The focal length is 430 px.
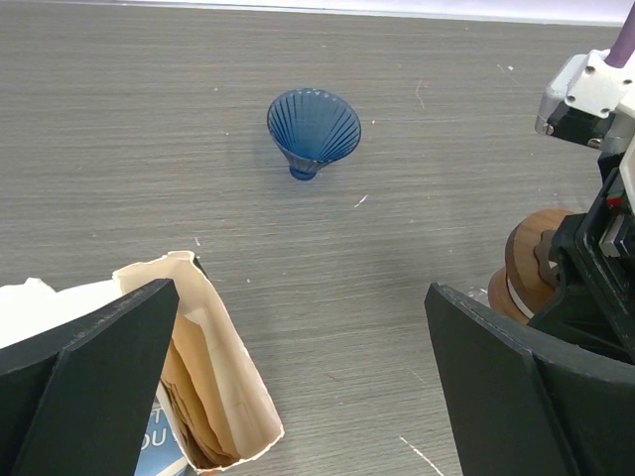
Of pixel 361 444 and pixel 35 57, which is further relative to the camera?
pixel 35 57

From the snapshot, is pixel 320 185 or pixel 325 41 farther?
pixel 325 41

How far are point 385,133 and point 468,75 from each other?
7.28 inches

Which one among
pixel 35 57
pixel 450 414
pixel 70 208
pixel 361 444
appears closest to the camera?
pixel 450 414

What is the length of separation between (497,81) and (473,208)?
23.6 cm

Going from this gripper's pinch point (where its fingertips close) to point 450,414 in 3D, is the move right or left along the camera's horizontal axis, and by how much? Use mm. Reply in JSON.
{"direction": "right", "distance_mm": 46}

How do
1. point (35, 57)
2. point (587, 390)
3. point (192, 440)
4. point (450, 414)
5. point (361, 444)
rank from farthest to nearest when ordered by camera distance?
point (35, 57) → point (361, 444) → point (192, 440) → point (450, 414) → point (587, 390)

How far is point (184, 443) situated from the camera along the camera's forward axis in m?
0.240

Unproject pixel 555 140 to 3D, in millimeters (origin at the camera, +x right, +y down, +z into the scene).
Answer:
(323, -133, 589)

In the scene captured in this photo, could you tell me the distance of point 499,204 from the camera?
52.1 cm

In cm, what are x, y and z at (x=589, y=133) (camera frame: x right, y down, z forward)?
(12.0, -4.6, 19.1)

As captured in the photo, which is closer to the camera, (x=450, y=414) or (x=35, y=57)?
(x=450, y=414)

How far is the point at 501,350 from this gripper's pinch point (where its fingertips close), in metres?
0.073

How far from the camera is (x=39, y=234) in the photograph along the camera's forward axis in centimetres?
40.9

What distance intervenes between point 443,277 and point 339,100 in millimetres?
217

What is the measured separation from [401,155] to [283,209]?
170 millimetres

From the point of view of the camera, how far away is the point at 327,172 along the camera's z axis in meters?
0.502

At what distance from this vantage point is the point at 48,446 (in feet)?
0.244

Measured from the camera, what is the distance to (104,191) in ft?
1.449

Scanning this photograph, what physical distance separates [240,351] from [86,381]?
0.595ft

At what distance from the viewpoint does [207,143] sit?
0.492 meters

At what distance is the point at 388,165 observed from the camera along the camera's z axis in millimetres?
520

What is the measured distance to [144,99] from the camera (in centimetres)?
50.5

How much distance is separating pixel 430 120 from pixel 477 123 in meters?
0.068

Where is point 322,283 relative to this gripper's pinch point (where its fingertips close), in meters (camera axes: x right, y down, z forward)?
(0.012, 0.027, 0.287)

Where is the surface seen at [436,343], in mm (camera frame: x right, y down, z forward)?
(38, 34, 139)

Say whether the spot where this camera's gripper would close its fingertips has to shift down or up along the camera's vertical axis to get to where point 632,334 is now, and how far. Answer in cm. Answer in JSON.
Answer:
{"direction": "down", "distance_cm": 3.2}
